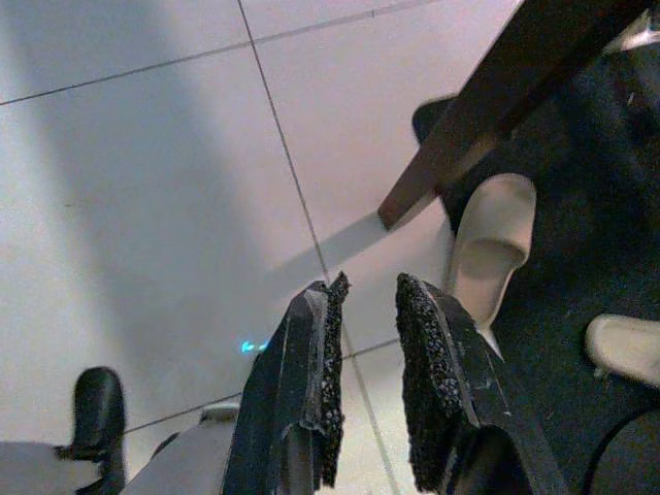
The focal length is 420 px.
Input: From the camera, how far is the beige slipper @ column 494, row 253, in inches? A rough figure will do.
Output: Around 25in.
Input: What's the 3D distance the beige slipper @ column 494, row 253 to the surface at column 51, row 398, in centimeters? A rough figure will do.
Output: Around 71cm.
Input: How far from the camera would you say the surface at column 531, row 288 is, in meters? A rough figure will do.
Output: Around 0.65m.
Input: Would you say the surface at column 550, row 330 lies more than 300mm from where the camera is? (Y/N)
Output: Y.
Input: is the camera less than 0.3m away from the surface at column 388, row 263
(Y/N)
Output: N.
